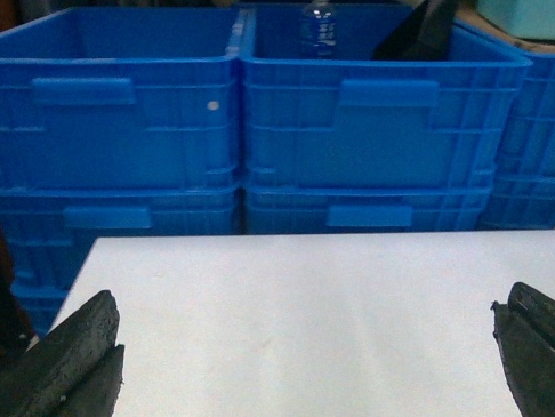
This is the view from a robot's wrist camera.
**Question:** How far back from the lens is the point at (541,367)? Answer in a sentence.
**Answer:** Looking through the camera, the point at (541,367) is about 3.5 inches away.

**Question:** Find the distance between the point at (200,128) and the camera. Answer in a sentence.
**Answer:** The picture puts the point at (200,128) at a depth of 20.4 inches.

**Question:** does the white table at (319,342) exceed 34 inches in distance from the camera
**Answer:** No.

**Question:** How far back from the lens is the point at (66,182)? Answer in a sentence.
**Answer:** Relative to the camera, the point at (66,182) sits at a depth of 21.4 inches.

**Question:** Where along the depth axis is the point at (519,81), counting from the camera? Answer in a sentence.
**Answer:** The z-distance from the camera to the point at (519,81) is 20.1 inches.

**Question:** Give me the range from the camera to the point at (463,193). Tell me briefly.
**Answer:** The depth of the point at (463,193) is 22.7 inches.

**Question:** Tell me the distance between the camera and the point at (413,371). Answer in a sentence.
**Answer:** From the lens, the point at (413,371) is about 15.8 inches away.

